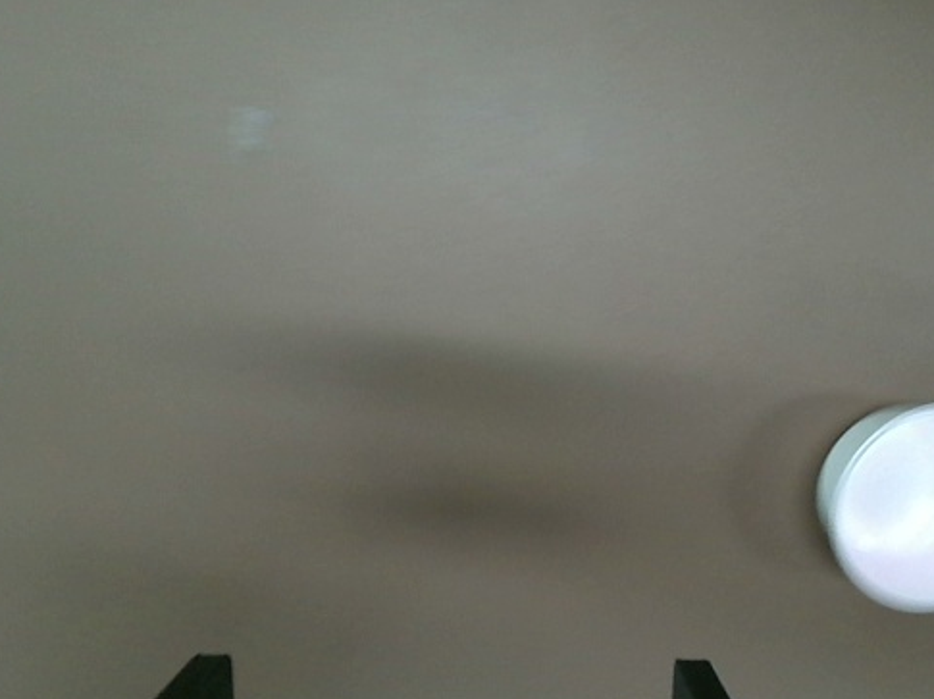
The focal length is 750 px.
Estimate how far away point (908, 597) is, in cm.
44.4
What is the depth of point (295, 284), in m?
0.43
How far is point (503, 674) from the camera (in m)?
0.48
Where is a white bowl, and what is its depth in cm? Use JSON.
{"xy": [931, 490], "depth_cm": 44.8}
